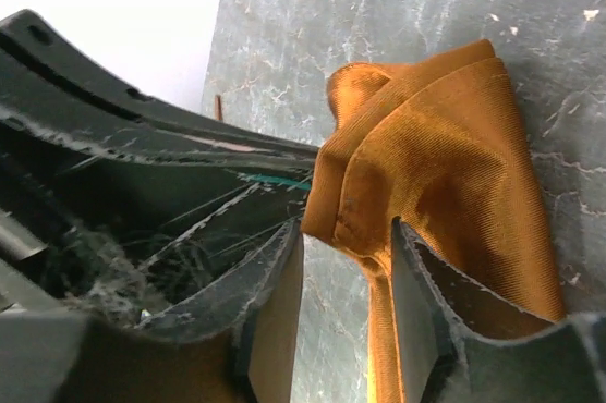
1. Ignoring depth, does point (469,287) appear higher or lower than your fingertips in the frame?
Lower
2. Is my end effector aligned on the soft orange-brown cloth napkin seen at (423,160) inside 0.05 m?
Yes
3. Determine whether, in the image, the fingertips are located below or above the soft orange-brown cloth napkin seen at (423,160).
Below
